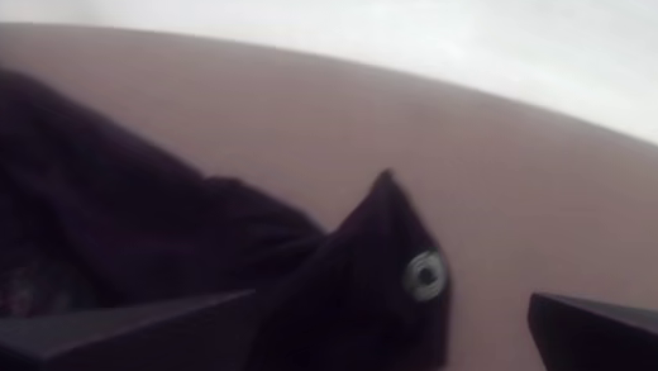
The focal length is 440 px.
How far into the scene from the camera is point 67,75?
0.43m

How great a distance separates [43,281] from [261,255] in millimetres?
173

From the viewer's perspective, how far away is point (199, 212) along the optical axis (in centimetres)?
27.7

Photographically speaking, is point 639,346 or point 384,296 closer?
point 639,346

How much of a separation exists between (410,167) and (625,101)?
291 mm

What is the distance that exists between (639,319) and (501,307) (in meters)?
0.20

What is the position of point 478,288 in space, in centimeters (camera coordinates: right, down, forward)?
(9.3, 6.5, 25.6)

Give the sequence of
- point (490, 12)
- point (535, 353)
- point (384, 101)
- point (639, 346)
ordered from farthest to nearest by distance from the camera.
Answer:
point (490, 12) > point (384, 101) > point (535, 353) > point (639, 346)

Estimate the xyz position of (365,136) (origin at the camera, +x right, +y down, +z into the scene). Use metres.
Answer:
(0.027, -0.038, 0.330)

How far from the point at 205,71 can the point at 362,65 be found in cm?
14.9

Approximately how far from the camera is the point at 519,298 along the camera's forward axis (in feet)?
0.81

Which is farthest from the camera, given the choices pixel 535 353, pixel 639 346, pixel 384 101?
pixel 384 101

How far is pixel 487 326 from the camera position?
24.2 centimetres

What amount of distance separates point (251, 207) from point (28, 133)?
0.24m

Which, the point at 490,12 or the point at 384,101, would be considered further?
the point at 490,12

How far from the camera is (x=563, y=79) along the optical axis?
0.41m

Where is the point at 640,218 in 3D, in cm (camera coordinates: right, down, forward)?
(22.9, 2.4, 26.2)

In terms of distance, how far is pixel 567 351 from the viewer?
7.7cm

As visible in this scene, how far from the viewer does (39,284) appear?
0.26 metres

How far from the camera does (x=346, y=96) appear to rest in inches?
13.92

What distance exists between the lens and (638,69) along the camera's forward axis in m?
0.35

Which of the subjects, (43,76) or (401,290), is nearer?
(401,290)

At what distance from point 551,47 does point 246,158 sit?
1.053 feet
